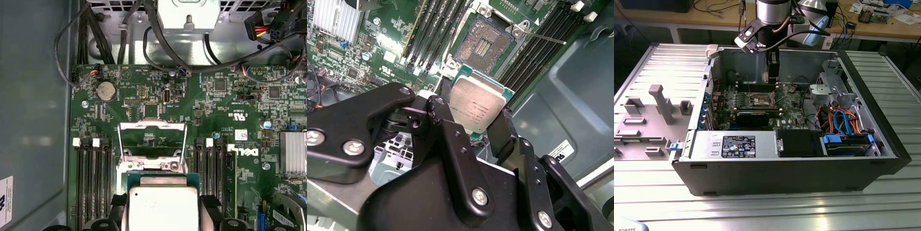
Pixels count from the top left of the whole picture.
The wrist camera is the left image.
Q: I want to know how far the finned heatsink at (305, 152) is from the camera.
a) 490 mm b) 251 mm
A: b
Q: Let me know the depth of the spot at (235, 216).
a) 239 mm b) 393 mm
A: a
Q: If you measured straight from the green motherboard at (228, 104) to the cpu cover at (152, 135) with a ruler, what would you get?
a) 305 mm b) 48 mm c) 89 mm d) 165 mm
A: c
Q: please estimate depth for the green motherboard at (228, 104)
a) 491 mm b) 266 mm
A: b
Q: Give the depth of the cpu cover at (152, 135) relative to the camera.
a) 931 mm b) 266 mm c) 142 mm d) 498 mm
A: b
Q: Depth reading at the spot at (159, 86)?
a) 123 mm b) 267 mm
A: b
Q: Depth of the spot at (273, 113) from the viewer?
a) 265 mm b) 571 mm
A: a
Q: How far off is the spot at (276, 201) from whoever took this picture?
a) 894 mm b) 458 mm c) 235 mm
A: c
